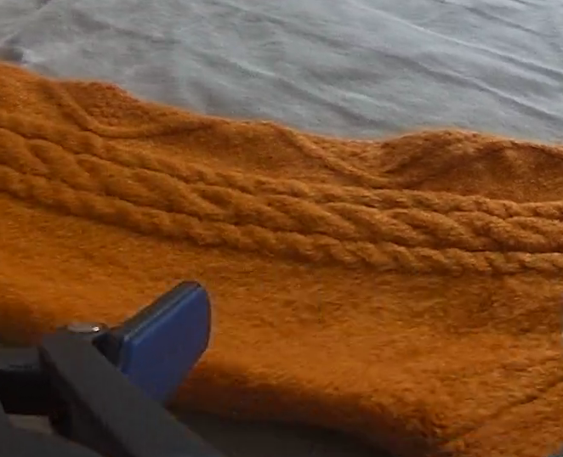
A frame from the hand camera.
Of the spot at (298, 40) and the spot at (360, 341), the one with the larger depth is the spot at (298, 40).
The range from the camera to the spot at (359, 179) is 25.5 cm.
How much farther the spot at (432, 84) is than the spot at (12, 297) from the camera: 13.8 cm.
